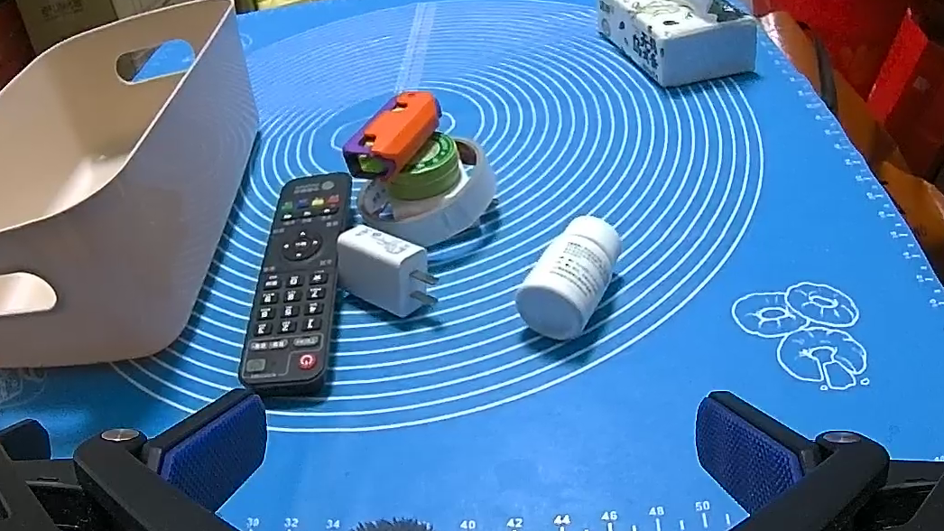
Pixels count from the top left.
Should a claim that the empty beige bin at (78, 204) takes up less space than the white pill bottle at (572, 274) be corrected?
yes
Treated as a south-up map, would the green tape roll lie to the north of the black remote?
no
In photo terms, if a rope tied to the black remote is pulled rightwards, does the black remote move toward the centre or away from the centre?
toward the centre
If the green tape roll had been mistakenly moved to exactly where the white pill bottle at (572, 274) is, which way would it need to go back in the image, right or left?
left
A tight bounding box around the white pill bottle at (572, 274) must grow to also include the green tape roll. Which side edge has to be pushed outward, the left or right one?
left
